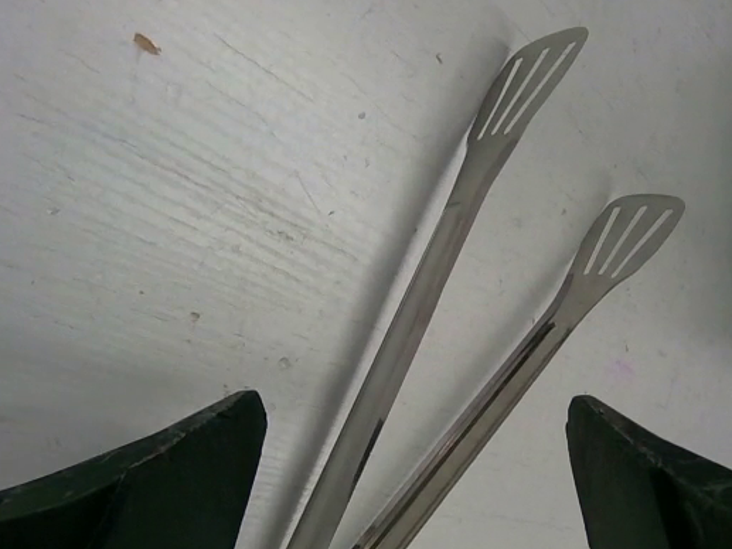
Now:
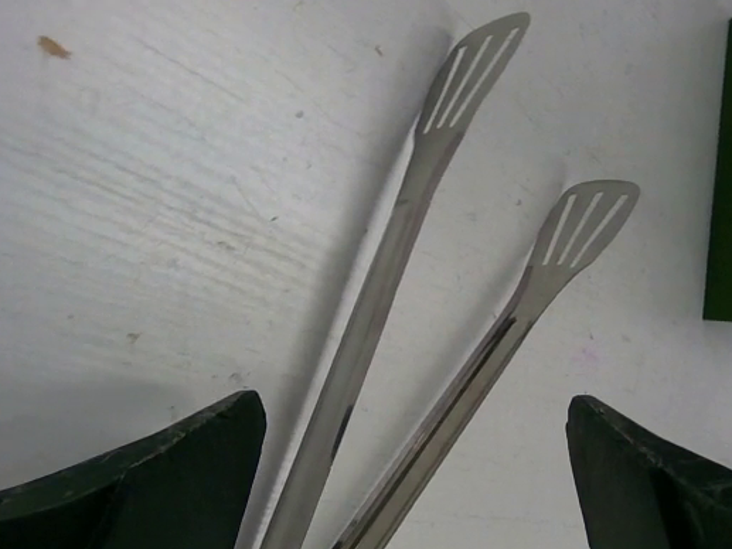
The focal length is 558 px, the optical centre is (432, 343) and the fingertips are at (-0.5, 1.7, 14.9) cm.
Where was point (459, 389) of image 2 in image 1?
[494, 390]
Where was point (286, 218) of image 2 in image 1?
[342, 213]
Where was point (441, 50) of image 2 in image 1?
[498, 60]
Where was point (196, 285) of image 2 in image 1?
[255, 271]
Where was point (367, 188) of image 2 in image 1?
[420, 189]
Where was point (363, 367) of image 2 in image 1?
[405, 361]
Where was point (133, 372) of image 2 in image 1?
[193, 350]
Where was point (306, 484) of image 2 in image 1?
[344, 470]
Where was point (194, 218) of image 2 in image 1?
[259, 208]
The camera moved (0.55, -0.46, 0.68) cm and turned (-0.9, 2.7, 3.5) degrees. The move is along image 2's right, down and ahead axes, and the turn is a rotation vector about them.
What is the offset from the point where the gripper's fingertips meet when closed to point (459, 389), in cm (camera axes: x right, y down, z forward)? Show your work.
Same point in image 1: (494, 390)
Lens distortion: small
Without the rotation = (494, 390) rotated by (0.9, -2.7, -3.5) degrees = (470, 378)
Disparity in x = 470 − 459 = 11 px
Pixels from centre = 470 − 432 = 38 px
Depth = (focal length × move right − pixels from centre × move ahead) / disparity = (558 × 0.55 − 38 × 0.68) / 11 = (306.9 − 25.84) / 11 = 281.06 / 11 = 25.6 cm
Right of the camera = (x − centre x) × depth / focal length = (459 − 432) × 25.6 / 558 = 1.2 cm
Down from the camera = (y − centre y) × depth / focal length = (389 − 343) × 25.6 / 558 = 2.1 cm
From the fingertips = (right, down, depth) − fingertips = (1.2, 2.1, 25.6) − (-0.5, 1.7, 14.9) = (1.7, 0.4, 10.7) cm
Between the fingers? no
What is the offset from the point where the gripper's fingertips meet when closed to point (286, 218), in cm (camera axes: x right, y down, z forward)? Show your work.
Same point in image 1: (342, 213)
Lens distortion: small
Without the rotation = (342, 213) rotated by (0.9, -2.7, -3.5) degrees = (306, 209)
Disparity in x = 306 − 286 = 20 px
Pixels from centre = 306 − 432 = -126 px
Depth = (focal length × move right − pixels from centre × move ahead) / disparity = (558 × 0.55 − (-126) × 0.68) / 20 = (306.9 − (-85.68)) / 20 = 392.58 / 20 = 19.6 cm
Right of the camera = (x − centre x) × depth / focal length = (286 − 432) × 19.6 / 558 = -5.1 cm
Down from the camera = (y − centre y) × depth / focal length = (218 − 343) × 19.6 / 558 = -4.4 cm
From the fingertips = (right, down, depth) − fingertips = (-5.1, -4.4, 19.6) − (-0.5, 1.7, 14.9) = (-4.6, -6.1, 4.7) cm
Between the fingers? no
